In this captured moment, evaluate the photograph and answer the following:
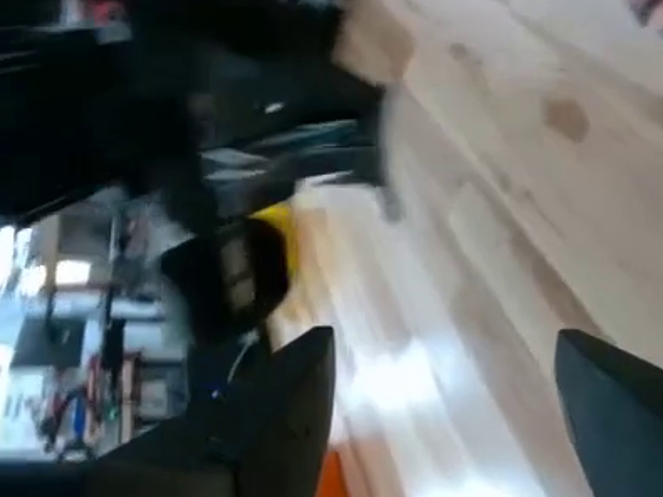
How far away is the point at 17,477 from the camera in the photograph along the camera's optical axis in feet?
0.127

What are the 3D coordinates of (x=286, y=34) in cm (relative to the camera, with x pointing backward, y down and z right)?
(-19.9, -7.6, -1.5)

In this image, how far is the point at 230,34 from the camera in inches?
7.38

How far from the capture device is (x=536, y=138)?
12.66 inches

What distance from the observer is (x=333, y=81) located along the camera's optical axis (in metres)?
0.167

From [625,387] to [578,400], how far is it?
19 mm

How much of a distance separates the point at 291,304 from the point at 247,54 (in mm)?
612

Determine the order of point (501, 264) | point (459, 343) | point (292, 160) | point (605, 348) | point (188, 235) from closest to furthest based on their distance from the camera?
point (605, 348)
point (292, 160)
point (188, 235)
point (501, 264)
point (459, 343)

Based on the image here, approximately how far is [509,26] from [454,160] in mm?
101

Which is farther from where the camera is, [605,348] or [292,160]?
[292,160]

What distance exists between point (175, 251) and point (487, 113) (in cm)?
24.9

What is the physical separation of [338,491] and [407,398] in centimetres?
14.7

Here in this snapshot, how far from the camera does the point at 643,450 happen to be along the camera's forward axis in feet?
0.225

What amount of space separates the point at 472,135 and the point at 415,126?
9.3cm

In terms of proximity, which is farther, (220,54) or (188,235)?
(188,235)

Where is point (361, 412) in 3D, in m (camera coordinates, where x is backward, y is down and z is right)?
(-0.523, 0.158, 0.030)

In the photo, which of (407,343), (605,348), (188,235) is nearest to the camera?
(605,348)

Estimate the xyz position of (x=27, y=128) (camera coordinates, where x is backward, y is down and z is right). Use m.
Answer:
(-0.182, -0.037, -0.092)

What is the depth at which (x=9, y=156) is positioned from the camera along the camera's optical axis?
17.9cm

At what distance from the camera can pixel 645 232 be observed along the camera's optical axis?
0.788ft

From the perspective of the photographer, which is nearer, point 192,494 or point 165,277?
point 192,494

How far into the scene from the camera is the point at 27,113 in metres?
0.182

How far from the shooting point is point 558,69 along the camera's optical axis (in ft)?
1.016
